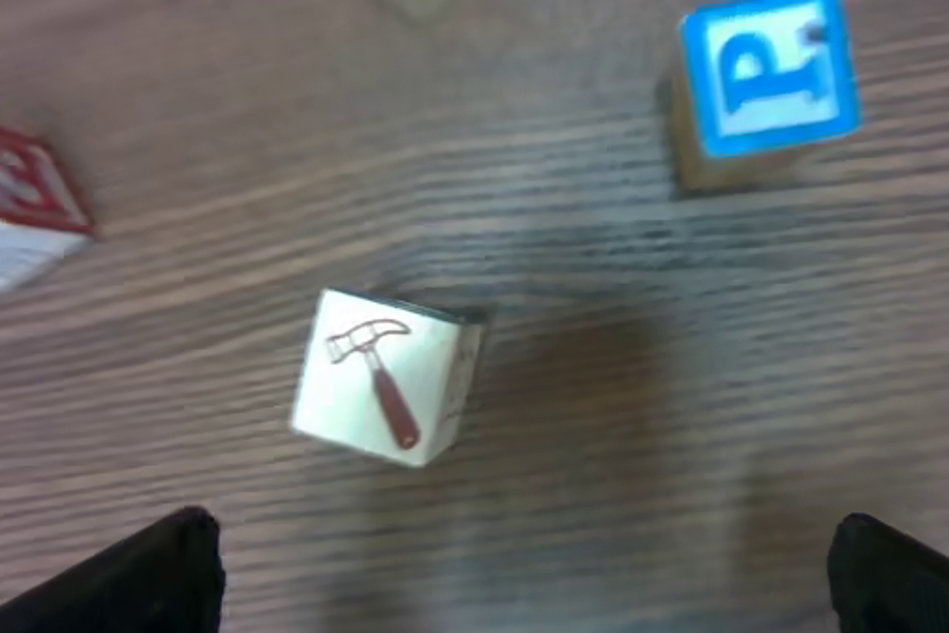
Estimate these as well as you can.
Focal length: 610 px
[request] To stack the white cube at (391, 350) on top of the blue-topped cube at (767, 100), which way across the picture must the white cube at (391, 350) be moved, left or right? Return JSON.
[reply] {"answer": "right"}
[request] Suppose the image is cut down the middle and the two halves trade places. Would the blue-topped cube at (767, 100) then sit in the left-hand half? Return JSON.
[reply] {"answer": "yes"}
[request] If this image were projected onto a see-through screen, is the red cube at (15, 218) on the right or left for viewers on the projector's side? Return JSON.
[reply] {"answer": "left"}
